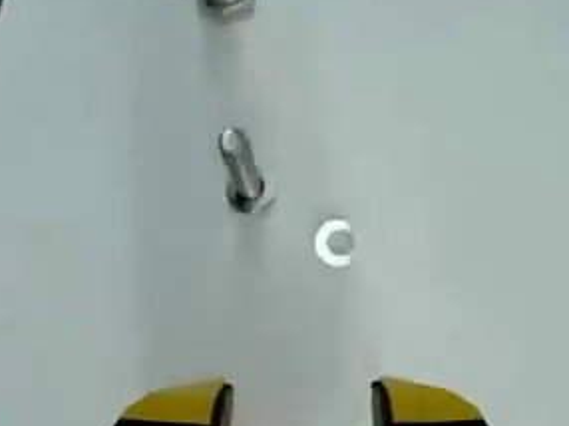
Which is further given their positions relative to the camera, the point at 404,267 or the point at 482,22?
the point at 482,22

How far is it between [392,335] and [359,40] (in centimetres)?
13.6

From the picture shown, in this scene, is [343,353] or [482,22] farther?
[482,22]

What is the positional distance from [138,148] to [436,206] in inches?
5.24

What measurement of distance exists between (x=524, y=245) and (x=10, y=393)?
0.807ft

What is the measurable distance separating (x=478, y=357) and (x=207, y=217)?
0.128 metres

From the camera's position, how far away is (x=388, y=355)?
0.517 ft

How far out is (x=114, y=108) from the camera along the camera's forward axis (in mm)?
185

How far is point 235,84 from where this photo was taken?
185 mm

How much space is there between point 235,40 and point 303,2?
0.135 ft

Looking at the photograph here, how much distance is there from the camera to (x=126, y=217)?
6.79 inches

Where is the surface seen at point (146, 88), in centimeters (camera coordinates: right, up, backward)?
(-6.6, 5.9, -18.7)

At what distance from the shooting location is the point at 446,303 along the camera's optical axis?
16.1cm

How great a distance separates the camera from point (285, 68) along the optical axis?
187mm

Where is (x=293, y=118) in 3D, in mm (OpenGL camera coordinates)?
(4, 41, -181)

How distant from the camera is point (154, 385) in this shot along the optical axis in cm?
15.7

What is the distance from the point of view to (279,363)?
15.8 cm

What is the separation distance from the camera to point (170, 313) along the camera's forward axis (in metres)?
0.163

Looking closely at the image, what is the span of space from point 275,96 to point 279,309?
0.304 ft

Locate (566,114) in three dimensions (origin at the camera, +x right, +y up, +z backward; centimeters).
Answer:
(14.7, 5.0, -17.9)

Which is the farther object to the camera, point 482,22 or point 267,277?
point 482,22
